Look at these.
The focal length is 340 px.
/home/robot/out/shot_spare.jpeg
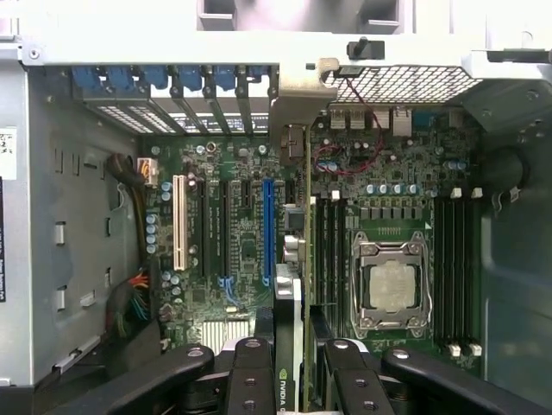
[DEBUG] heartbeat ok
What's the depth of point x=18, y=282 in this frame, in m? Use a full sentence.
The camera is separated from point x=18, y=282 by 0.172m.

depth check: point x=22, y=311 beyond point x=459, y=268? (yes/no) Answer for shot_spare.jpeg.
No.

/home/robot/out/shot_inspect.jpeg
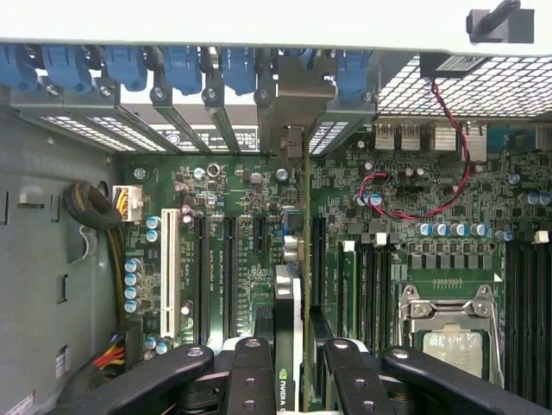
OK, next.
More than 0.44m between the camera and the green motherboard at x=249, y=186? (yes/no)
No.

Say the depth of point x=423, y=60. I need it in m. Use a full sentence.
In this image, the depth of point x=423, y=60 is roughly 0.114m.

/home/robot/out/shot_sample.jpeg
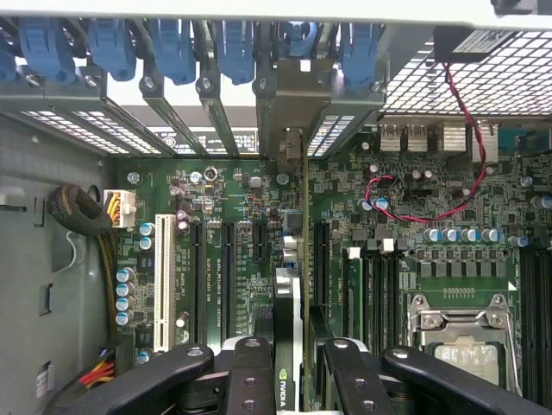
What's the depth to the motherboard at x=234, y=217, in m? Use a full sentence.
Along the camera's viewing axis, the motherboard at x=234, y=217 is 0.228m out.

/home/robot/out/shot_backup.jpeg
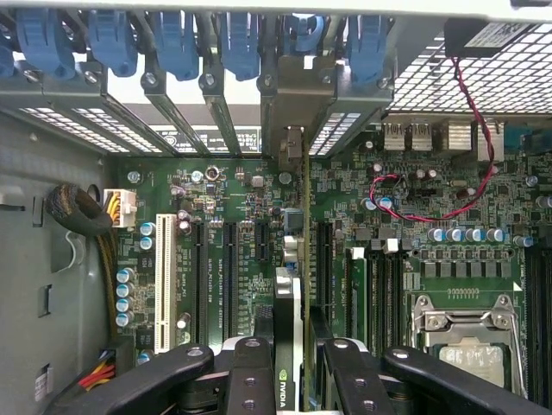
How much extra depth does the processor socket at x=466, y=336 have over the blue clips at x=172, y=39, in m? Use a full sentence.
The depth offset of the processor socket at x=466, y=336 relative to the blue clips at x=172, y=39 is 0.119m.

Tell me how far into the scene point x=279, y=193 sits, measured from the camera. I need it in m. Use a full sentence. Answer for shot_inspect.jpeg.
The estimated depth of point x=279, y=193 from the camera is 0.242m.

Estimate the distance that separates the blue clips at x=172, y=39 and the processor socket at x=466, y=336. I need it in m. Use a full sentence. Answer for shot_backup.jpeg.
In the real scene, the blue clips at x=172, y=39 and the processor socket at x=466, y=336 are separated by 0.239m, point to point.

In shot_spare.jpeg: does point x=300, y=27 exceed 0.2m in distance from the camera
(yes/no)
Yes.

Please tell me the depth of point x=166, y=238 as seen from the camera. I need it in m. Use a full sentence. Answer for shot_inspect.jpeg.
In camera coordinates, point x=166, y=238 has a depth of 0.229m.

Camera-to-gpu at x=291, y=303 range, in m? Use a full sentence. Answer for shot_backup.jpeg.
The camera is separated from the gpu at x=291, y=303 by 0.144m.

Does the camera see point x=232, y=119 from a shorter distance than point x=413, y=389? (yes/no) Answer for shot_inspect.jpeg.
No.

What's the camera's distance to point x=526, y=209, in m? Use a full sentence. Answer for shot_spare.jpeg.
In camera coordinates, point x=526, y=209 has a depth of 0.272m.

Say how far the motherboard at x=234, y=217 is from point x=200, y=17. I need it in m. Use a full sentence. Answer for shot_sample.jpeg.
The estimated distance from point x=200, y=17 to the motherboard at x=234, y=217 is 0.156m.

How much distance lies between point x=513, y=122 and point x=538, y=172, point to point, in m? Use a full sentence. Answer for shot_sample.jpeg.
The straight-line distance between point x=513, y=122 and point x=538, y=172 is 0.056m.

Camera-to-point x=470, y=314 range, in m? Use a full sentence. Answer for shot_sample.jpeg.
From where the picture was taken, point x=470, y=314 is about 0.228m away.

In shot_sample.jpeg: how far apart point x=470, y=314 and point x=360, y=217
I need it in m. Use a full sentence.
The Euclidean distance from point x=470, y=314 to point x=360, y=217 measures 0.099m.

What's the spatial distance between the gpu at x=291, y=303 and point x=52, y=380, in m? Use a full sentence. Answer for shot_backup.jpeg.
Between the gpu at x=291, y=303 and point x=52, y=380, the distance is 0.128m.

